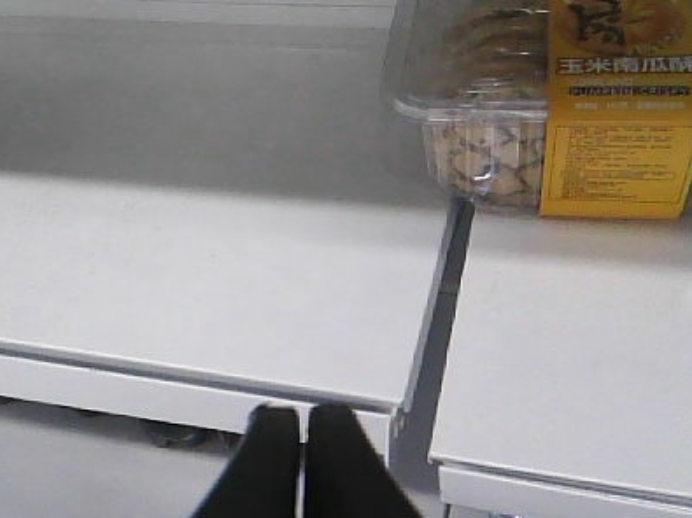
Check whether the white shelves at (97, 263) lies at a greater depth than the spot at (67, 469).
No
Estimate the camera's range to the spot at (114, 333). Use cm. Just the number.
47.7
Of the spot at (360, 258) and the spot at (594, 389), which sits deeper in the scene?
spot at (360, 258)
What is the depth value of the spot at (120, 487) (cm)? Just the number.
77.0
